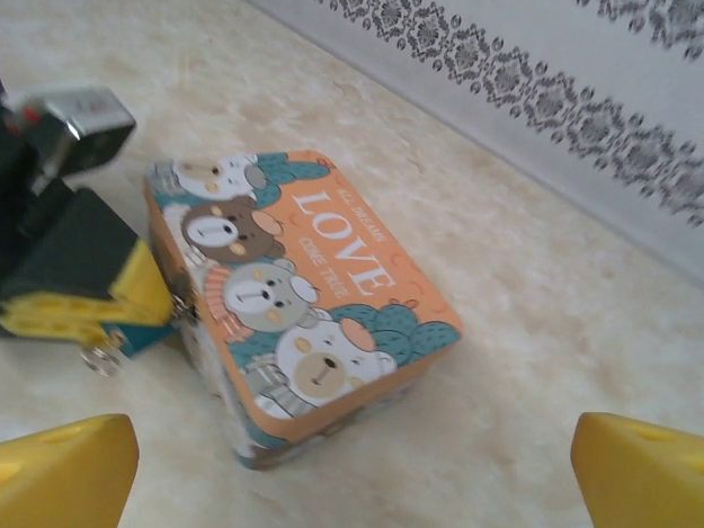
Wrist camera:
Query: how far away is the point at (366, 236) from the camera in this shot
Result: 277 mm
Query: How much distance lies between the point at (353, 175) and the point at (366, 236), point to point?
Result: 181 mm
Query: Which one's further back, the point at (608, 62) or the point at (123, 245)?
Result: The point at (608, 62)
